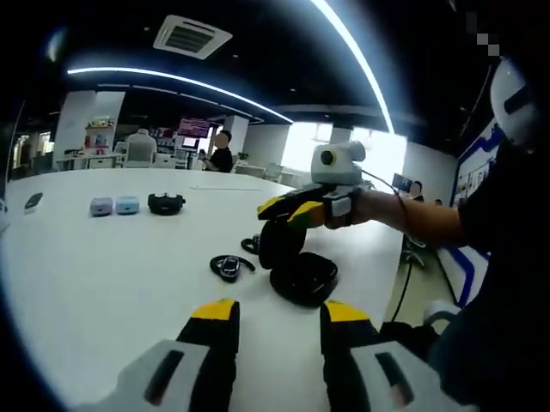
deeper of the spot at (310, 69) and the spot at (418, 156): The spot at (418, 156).
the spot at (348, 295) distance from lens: 0.18 m.
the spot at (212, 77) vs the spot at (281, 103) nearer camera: The spot at (212, 77).
